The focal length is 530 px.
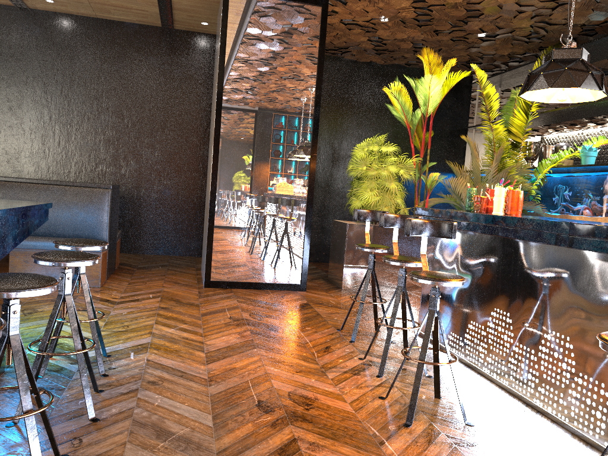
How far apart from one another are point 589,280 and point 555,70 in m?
1.62

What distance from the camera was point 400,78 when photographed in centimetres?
950

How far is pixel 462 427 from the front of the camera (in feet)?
9.47

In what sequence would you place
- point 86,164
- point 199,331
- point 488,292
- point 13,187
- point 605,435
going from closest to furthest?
point 605,435 → point 488,292 → point 199,331 → point 13,187 → point 86,164

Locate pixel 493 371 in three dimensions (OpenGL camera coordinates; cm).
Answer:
(132, -100, -367)

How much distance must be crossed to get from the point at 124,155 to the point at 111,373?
234 inches

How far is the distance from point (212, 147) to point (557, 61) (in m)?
3.82

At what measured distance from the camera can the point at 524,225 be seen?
326 centimetres

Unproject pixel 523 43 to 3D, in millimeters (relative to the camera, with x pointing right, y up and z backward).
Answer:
(3180, 2674, -7612)

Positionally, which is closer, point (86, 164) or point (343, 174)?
point (86, 164)

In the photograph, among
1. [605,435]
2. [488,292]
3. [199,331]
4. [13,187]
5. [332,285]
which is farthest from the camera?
[332,285]

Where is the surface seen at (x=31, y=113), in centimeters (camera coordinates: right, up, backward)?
(-427, 179, -823)

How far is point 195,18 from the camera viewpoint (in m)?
7.97

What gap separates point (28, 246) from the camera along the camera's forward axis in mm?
5579

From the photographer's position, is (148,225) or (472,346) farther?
(148,225)

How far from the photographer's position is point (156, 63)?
858 centimetres

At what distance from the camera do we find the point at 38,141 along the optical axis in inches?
326

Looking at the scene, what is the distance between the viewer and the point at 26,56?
816 cm

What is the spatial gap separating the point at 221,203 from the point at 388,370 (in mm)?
3246

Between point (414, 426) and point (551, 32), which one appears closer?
point (414, 426)

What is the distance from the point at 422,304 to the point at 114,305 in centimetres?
292

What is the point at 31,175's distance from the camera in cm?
831

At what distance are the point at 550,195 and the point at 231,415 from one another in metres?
6.28
